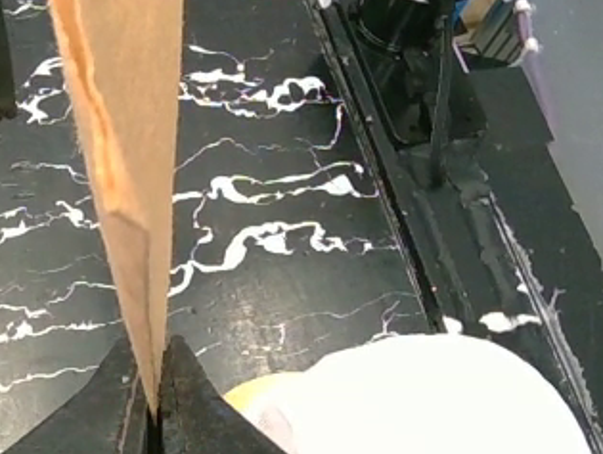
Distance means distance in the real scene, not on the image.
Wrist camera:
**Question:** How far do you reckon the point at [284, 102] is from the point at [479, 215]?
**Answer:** It's about 15.1 centimeters.

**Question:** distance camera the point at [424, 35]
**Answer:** About 54.2 centimeters from the camera.

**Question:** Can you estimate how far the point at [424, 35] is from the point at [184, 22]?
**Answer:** It comes to 16.8 centimeters.

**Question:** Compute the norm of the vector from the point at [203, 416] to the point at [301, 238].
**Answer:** I get 39.4 centimeters.

